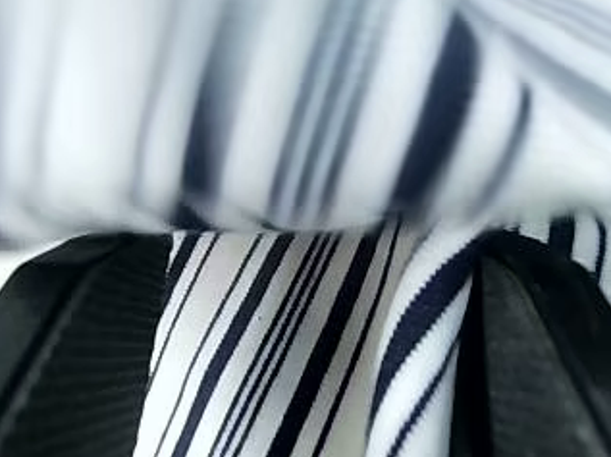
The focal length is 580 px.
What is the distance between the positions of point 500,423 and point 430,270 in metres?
0.021

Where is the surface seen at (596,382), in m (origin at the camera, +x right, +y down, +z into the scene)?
(0.029, 0.016, 0.059)

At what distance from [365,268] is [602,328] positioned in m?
0.040

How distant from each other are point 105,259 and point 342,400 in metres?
0.045

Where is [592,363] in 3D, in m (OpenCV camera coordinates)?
(0.030, 0.014, 0.060)

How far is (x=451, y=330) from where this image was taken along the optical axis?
0.079 m

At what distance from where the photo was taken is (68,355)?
0.066 m

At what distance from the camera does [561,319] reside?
6.5 cm

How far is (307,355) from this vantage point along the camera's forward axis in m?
0.101

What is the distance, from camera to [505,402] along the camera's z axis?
0.073 metres

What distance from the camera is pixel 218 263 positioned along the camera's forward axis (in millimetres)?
108

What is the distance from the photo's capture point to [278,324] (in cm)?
10.4

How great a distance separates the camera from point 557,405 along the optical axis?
0.201ft

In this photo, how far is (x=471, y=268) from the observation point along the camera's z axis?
7.8cm

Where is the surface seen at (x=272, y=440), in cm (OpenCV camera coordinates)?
(-0.6, 3.7, 10.2)
